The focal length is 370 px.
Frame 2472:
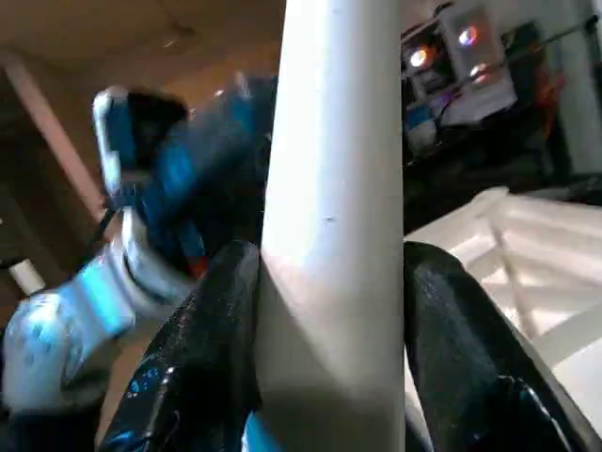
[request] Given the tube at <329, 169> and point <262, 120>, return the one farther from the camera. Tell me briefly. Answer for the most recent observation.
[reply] Point <262, 120>, it's more distant.
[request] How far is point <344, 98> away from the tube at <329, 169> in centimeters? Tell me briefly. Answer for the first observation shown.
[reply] Straight line: 2.2 cm.
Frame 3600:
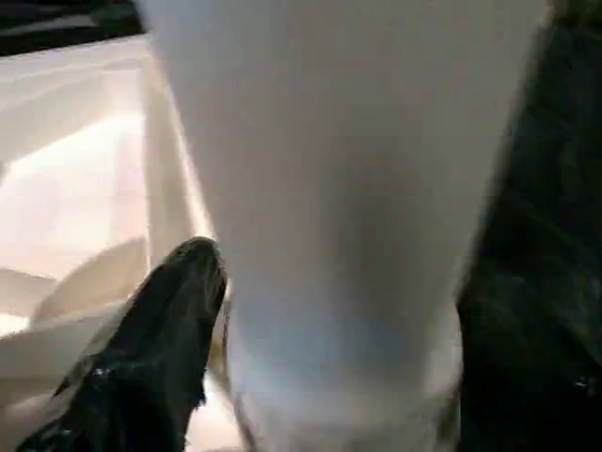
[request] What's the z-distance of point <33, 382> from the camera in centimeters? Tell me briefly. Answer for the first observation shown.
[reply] Close to 26.4 cm.
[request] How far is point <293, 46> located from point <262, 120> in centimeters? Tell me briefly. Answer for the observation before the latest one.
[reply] About 6.9 cm.
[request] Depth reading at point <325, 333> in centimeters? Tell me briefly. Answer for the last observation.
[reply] That's 6.6 cm.
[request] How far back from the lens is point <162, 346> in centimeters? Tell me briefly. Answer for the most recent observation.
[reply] Its depth is about 6.0 cm.
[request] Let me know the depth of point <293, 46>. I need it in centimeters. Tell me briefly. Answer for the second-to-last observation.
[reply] I'd estimate 11.4 cm.
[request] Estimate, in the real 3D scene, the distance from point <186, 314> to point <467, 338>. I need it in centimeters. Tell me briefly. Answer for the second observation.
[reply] approx 5.3 cm
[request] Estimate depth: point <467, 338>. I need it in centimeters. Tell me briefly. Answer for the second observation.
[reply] It's roughly 7.1 cm from the lens.
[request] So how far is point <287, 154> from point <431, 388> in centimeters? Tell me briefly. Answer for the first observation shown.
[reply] Somewhere around 6.6 cm.
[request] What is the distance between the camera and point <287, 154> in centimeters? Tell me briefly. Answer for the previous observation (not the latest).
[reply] About 10.2 cm.
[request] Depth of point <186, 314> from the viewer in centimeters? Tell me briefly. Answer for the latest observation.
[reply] The depth is 6.8 cm.
